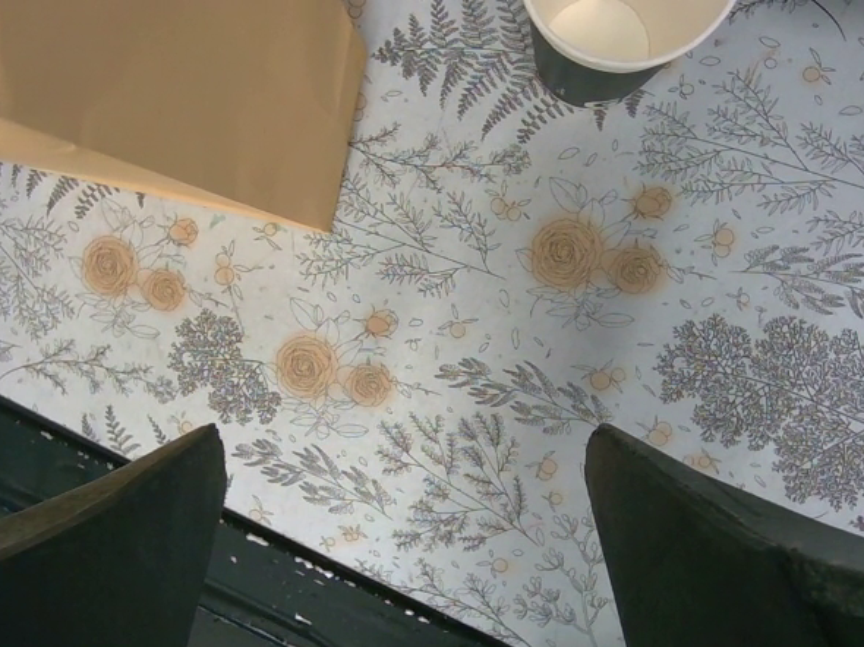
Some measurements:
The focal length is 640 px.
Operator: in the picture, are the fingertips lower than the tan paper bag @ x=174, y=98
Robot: yes
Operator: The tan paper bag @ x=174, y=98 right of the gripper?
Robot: no
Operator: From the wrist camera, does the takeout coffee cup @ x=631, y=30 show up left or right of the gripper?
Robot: right
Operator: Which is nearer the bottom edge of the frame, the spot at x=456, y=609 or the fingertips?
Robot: the spot at x=456, y=609
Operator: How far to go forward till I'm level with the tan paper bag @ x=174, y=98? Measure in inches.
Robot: 4.1
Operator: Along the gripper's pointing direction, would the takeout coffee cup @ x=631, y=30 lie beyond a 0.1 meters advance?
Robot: yes
